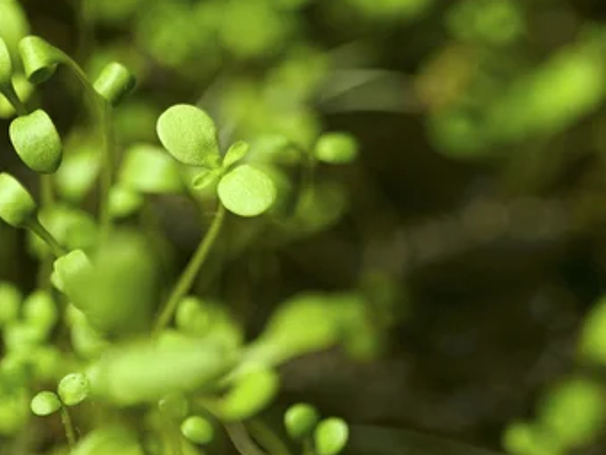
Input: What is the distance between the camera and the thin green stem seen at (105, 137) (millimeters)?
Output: 130mm
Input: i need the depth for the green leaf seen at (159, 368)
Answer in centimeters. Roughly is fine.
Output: 11cm
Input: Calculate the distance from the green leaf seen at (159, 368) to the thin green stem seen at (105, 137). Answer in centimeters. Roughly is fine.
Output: 3cm
